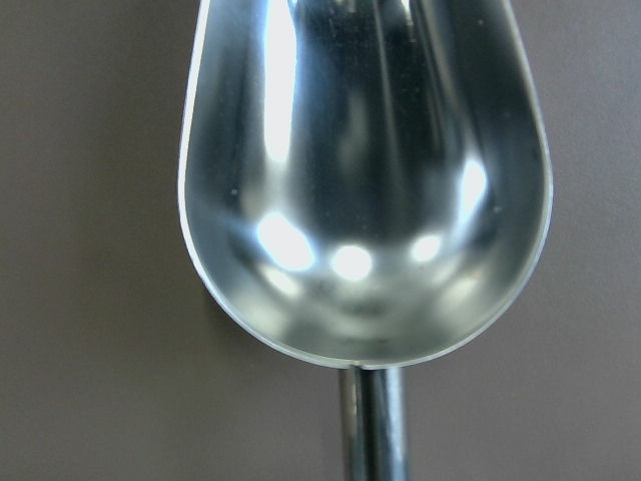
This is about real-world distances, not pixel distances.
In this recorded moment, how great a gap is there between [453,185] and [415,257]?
2.4 centimetres

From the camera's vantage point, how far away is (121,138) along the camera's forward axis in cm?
16.2

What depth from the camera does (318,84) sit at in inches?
5.25

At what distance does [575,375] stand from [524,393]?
0.02 meters

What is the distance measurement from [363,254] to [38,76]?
129 millimetres

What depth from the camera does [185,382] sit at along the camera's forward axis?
173 mm

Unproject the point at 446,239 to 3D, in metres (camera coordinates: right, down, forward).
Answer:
(0.036, 0.000, 0.135)

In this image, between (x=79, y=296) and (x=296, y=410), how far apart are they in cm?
9.1

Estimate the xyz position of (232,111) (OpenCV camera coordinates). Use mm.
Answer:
(-25, -36, 132)

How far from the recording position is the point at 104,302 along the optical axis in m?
0.17

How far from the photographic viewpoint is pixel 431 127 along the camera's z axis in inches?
5.27

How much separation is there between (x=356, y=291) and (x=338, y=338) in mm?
15

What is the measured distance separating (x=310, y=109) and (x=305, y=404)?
4.19 inches

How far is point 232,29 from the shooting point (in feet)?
0.43

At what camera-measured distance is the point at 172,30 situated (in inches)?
6.20

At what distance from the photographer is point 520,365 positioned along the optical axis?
169 mm

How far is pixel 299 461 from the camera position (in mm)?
176

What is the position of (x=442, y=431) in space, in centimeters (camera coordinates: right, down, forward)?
(4.5, 7.2, 17.3)

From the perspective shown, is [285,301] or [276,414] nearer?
[285,301]

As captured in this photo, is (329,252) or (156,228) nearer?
(329,252)

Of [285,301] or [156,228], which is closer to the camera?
[285,301]
